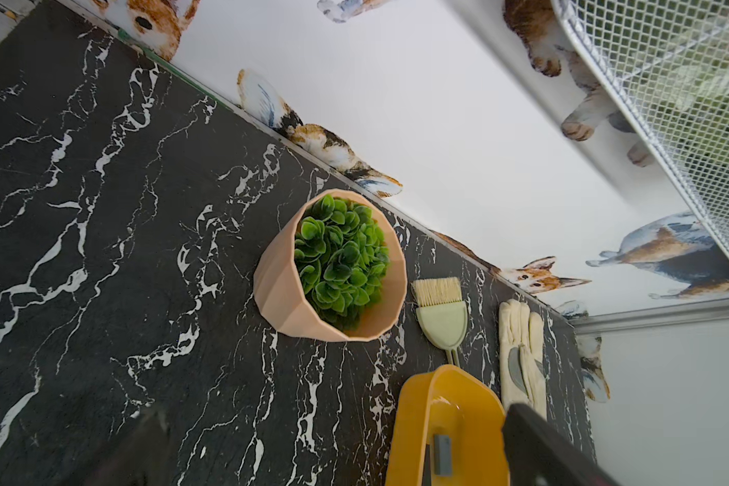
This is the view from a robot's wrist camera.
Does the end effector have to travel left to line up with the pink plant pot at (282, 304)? Yes.
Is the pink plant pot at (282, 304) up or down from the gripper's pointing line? Down.
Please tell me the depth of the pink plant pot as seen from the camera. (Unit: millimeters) About 314 mm.
